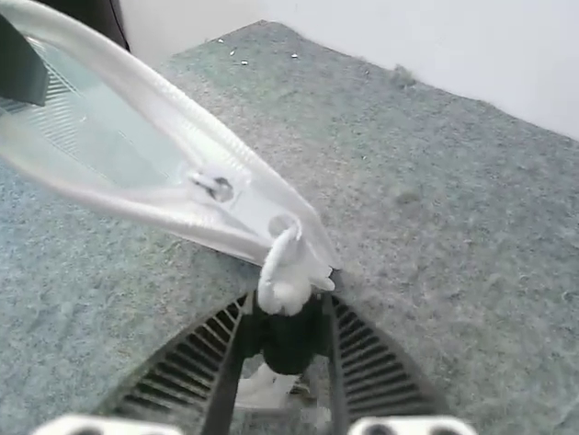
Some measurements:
Comparing the point at (532, 148) with the point at (380, 343), the nearer to the camera is the point at (380, 343).
The point at (315, 345) is at a depth of 0.122 metres.
The camera is separated from the point at (237, 13) by 0.631 metres.
A string stretched from the point at (237, 13) to the point at (532, 148) would measure 0.483 metres.
The actual distance between the point at (130, 74) and the point at (315, 345) is close to 0.096 metres.
From the viewpoint of this photo, the point at (130, 74) is 0.122 metres away.
The estimated depth of the point at (11, 291) from the camera is 0.268 metres.
From the lens, the point at (261, 115) is about 0.369 metres away.
